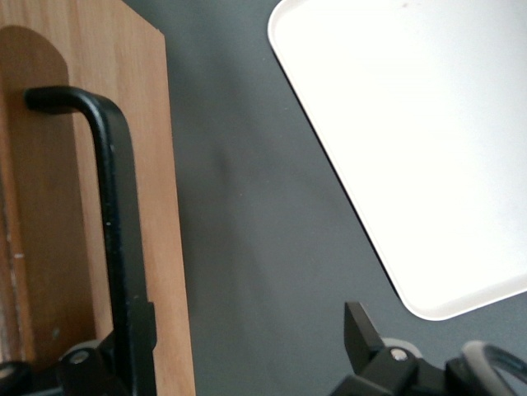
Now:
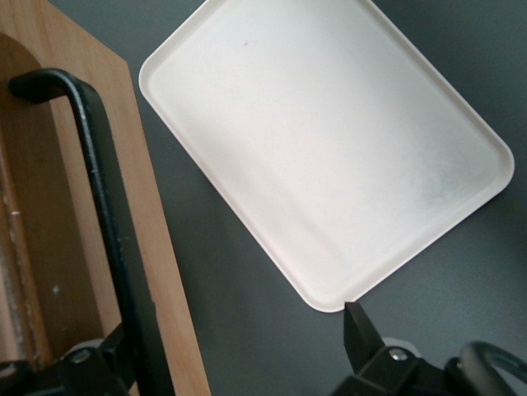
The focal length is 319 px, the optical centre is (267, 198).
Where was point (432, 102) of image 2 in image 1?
out of view
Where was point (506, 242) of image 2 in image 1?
out of view
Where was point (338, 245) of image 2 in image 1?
[454, 255]
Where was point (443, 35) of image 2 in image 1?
out of view
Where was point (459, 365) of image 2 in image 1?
on the gripper
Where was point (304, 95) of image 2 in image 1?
[460, 81]
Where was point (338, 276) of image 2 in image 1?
[443, 286]
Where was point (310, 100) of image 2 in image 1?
[466, 89]
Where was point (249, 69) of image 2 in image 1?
[401, 37]
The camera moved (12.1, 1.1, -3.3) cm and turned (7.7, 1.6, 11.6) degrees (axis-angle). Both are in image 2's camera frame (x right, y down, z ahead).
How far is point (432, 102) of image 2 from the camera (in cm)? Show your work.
In image 1: out of view, so can't triangulate
Estimated depth ~ 34.9 cm
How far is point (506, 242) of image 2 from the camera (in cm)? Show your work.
In image 1: out of view, so can't triangulate
Estimated depth ~ 33.7 cm
